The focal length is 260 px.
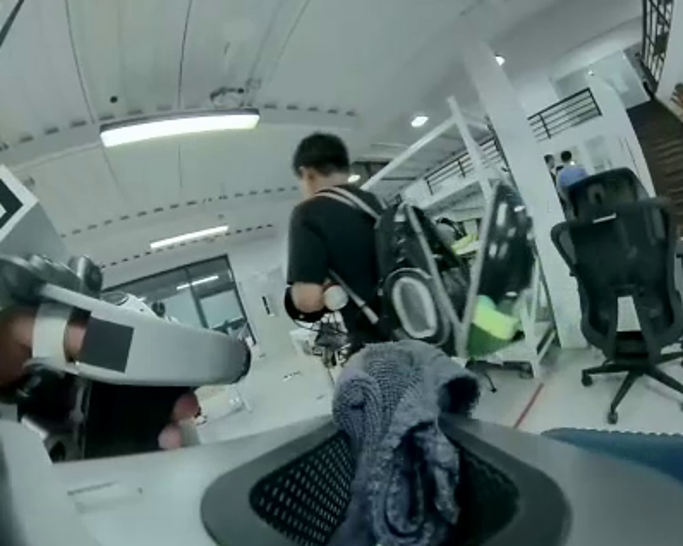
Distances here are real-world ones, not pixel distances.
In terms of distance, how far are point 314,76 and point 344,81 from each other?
0.301 meters

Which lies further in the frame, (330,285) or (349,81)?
(349,81)

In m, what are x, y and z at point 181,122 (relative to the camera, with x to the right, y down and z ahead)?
(-1.155, -1.041, 1.607)

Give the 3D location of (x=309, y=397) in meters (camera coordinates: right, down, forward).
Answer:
(-0.376, 1.337, 2.668)

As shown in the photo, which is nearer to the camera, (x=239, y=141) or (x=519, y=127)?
(x=519, y=127)

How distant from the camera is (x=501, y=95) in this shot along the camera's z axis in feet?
4.980

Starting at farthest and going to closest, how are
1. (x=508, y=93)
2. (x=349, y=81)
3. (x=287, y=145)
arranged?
(x=287, y=145) → (x=349, y=81) → (x=508, y=93)

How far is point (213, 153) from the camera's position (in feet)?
8.760

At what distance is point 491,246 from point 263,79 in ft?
7.585

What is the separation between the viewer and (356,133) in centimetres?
282.2

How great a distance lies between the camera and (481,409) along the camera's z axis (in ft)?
4.343

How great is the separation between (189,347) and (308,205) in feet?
2.017

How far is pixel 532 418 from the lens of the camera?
1.021 meters

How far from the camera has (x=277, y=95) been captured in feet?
6.983

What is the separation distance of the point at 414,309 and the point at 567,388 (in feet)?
4.502

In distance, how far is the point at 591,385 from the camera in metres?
0.969

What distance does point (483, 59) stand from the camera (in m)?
1.544

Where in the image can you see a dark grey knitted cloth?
[393,433]
